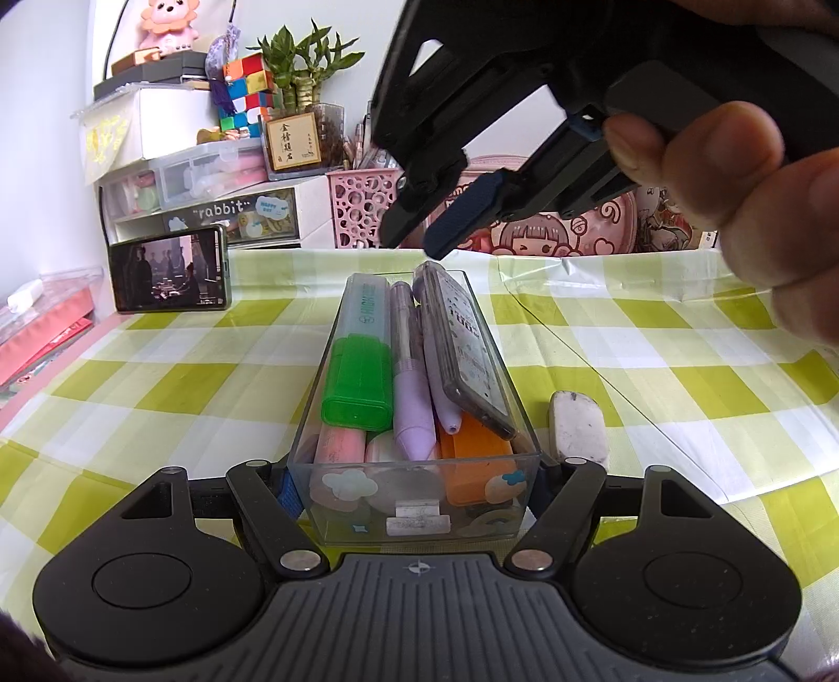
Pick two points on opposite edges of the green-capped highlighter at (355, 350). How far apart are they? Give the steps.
Physical size ≈ 2.2 cm
Opposite edges: (331, 348), (391, 355)
Size in the image = √((391 − 331)² + (355 − 348)²) = 60 px
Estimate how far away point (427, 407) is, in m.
0.118
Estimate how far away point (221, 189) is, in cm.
29.6
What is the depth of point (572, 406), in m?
0.168
